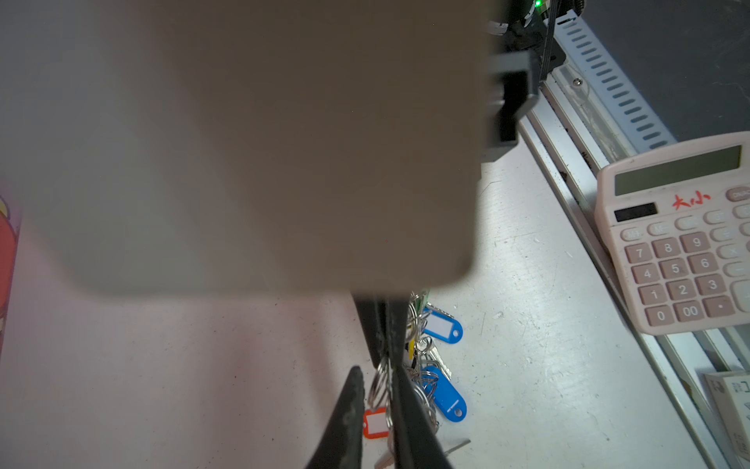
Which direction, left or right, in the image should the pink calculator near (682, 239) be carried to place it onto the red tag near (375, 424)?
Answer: Left
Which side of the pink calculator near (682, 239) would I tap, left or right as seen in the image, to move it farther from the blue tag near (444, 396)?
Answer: Left
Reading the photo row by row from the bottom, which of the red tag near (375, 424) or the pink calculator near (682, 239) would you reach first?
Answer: The red tag
